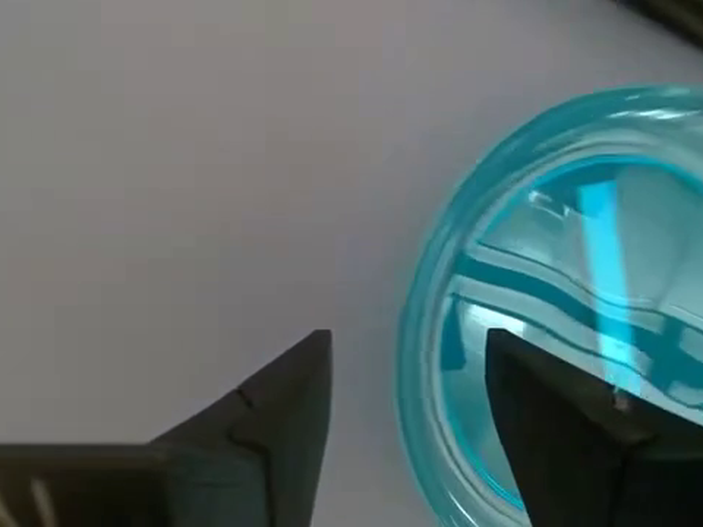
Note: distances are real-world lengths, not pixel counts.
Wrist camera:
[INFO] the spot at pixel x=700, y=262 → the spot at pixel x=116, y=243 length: 0.176 m
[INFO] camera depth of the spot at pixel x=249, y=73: 0.123 m
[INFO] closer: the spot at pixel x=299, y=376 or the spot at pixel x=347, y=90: the spot at pixel x=299, y=376
